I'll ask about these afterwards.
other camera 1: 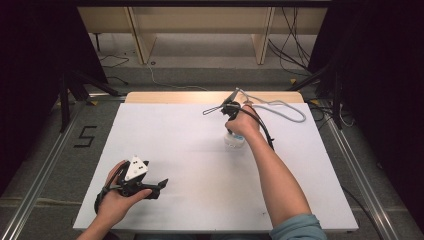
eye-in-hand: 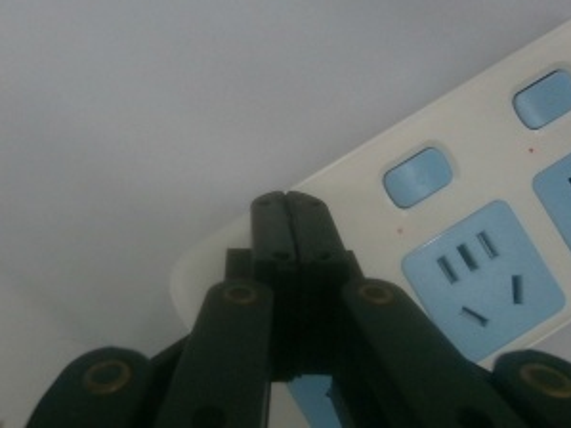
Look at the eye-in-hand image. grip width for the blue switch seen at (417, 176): 11 mm
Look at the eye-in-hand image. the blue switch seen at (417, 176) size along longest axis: 20 mm
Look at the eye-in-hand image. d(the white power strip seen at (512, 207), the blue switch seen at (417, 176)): 27 mm
